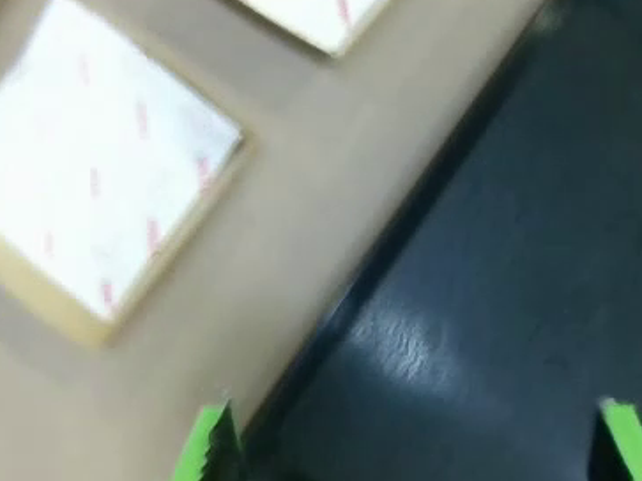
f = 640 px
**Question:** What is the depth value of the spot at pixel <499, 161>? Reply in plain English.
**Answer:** Seen from the camera, the spot at pixel <499, 161> lies at a depth of 356 mm.

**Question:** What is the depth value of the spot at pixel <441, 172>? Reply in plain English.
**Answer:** Seen from the camera, the spot at pixel <441, 172> lies at a depth of 345 mm.

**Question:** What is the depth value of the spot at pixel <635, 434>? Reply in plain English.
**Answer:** Seen from the camera, the spot at pixel <635, 434> lies at a depth of 109 mm.

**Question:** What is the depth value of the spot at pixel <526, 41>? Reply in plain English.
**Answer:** Seen from the camera, the spot at pixel <526, 41> lies at a depth of 343 mm.

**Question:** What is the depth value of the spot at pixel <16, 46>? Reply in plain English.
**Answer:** Seen from the camera, the spot at pixel <16, 46> lies at a depth of 341 mm.

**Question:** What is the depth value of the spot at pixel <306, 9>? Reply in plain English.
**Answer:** Seen from the camera, the spot at pixel <306, 9> lies at a depth of 354 mm.

